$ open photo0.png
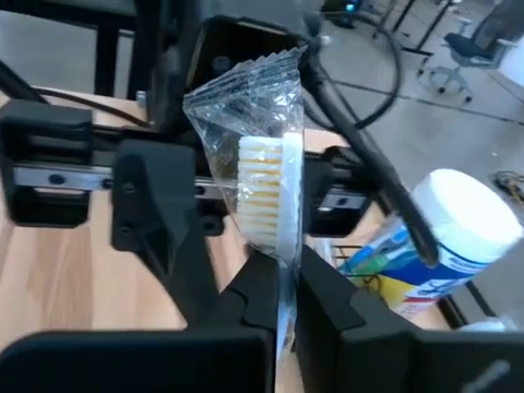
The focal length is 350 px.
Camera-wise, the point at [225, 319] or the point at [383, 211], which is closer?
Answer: The point at [225, 319] is nearer.
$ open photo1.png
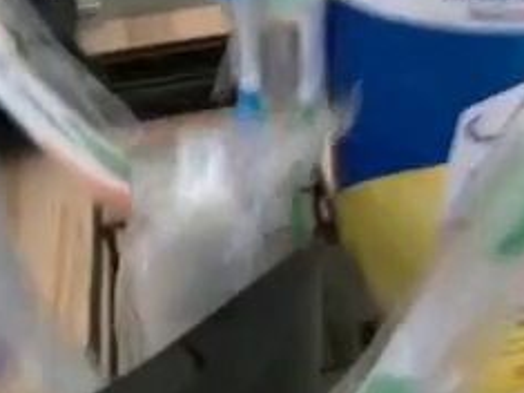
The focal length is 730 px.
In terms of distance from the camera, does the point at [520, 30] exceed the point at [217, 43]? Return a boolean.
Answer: false
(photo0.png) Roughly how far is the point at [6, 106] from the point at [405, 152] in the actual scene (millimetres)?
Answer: About 3033 mm.
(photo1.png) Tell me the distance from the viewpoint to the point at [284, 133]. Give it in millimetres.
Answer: The point at [284, 133] sits about 224 mm away.
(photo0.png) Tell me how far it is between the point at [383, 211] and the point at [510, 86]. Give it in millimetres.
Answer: Roughly 6030 mm.
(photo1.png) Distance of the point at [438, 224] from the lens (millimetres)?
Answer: It's about 222 mm away.
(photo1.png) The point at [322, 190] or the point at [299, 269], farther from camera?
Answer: The point at [322, 190] is more distant.
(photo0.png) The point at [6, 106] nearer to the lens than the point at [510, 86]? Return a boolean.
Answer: true
